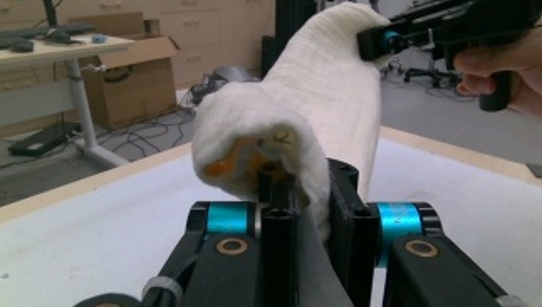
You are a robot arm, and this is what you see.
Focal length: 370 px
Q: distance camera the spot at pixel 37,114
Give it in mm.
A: 1735 mm
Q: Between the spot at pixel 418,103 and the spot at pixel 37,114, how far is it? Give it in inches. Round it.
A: 106 in
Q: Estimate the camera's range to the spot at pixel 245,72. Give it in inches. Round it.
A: 112 in
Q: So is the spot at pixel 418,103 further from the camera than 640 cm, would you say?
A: no
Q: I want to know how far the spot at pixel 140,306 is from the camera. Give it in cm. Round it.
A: 6 cm
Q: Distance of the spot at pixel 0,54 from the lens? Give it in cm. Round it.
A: 125 cm
